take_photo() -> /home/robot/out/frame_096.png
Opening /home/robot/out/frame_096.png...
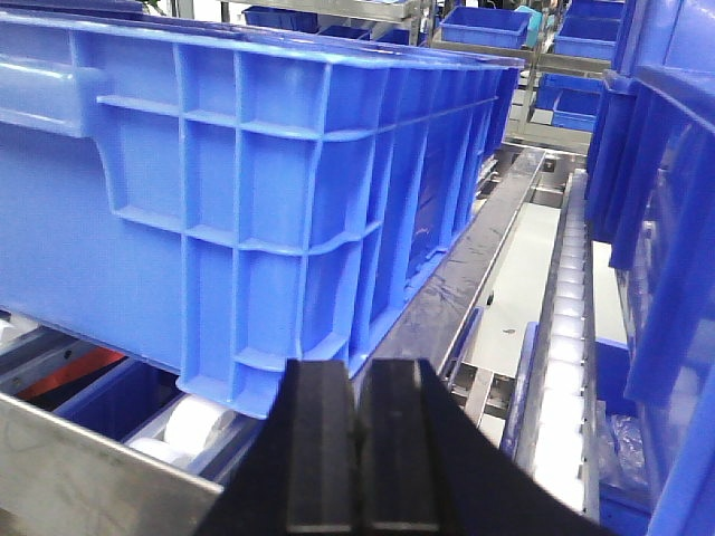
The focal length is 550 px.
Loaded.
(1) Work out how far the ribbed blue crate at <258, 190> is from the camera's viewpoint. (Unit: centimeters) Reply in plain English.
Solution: Roughly 22.1 centimetres.
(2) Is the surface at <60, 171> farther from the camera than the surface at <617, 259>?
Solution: no
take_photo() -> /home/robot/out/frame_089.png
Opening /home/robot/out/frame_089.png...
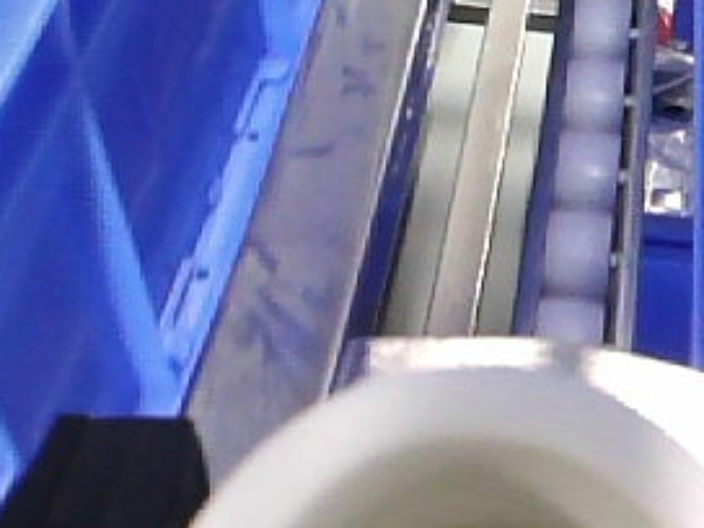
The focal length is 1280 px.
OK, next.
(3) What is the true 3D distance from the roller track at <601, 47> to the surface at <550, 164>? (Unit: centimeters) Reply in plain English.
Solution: Around 5.6 centimetres.
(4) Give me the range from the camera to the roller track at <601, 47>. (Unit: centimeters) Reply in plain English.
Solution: About 47.4 centimetres from the camera.
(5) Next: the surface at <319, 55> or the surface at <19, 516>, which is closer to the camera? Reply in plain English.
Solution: The surface at <19, 516> is closer.
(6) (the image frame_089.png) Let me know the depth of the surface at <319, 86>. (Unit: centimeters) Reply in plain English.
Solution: About 39.9 centimetres from the camera.
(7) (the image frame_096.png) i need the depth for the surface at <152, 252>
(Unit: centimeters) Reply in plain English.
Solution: Maybe 25.6 centimetres.
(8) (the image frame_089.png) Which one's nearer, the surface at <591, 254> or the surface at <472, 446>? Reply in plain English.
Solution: The surface at <472, 446> is closest.
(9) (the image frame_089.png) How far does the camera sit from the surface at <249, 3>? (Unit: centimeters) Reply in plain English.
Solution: Roughly 45.4 centimetres.
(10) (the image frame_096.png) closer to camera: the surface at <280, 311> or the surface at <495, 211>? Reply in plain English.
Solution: The surface at <280, 311> is closer.
